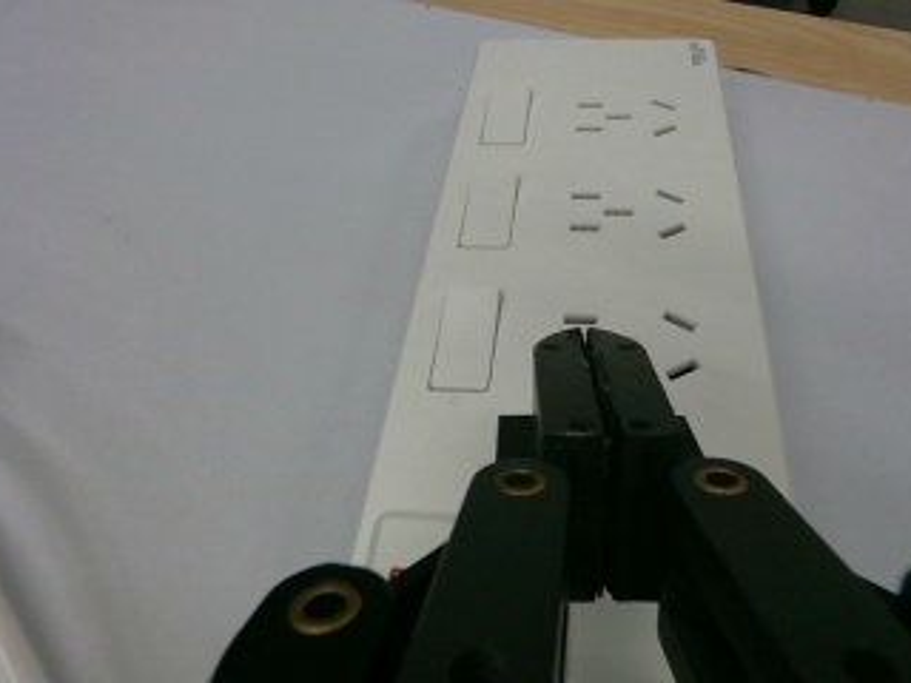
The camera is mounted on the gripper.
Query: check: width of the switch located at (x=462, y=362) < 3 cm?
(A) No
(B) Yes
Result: B
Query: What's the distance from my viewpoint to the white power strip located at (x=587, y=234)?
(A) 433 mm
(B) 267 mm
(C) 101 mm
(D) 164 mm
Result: D
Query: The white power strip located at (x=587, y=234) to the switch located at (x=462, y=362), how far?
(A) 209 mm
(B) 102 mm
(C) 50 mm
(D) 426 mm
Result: C
